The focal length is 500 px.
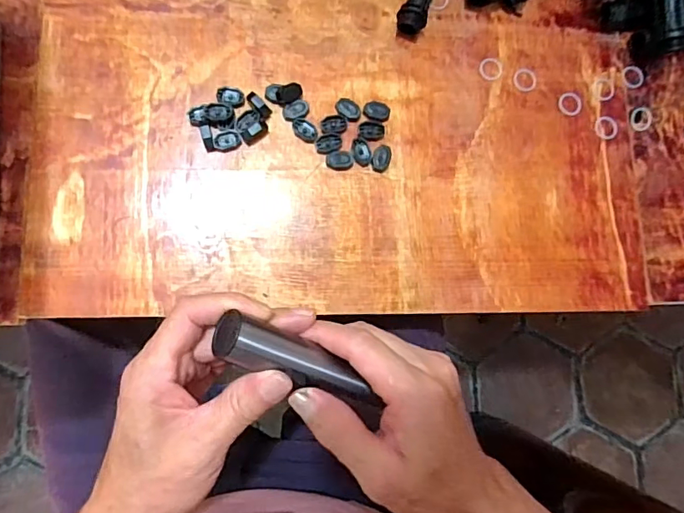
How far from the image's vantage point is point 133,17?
38.7 centimetres

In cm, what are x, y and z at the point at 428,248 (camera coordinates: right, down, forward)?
(6.8, -0.7, 41.1)

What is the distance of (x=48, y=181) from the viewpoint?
36.8 centimetres

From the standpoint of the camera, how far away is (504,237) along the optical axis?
422 mm

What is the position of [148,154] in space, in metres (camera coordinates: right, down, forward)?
(-0.155, -0.081, 0.381)

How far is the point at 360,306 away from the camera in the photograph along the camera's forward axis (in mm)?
400

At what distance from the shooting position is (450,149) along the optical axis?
423 mm

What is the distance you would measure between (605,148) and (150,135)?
385mm

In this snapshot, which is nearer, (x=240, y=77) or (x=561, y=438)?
(x=240, y=77)

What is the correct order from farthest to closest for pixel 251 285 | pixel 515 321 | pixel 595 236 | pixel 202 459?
pixel 515 321
pixel 595 236
pixel 251 285
pixel 202 459

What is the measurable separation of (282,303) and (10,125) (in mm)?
256

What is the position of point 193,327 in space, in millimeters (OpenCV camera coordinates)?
(-79, 37, 262)

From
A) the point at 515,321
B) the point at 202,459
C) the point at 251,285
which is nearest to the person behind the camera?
the point at 202,459

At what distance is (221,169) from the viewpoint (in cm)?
39.1

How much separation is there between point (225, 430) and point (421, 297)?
201 millimetres

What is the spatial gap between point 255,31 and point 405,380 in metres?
0.307

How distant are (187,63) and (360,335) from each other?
269 mm

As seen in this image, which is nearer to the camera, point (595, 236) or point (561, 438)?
point (595, 236)

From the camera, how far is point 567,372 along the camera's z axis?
3.646 feet

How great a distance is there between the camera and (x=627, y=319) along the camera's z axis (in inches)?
44.67

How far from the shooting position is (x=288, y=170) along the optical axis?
40.0 centimetres

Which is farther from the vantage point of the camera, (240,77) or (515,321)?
(515,321)

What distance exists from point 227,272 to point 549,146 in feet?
0.956
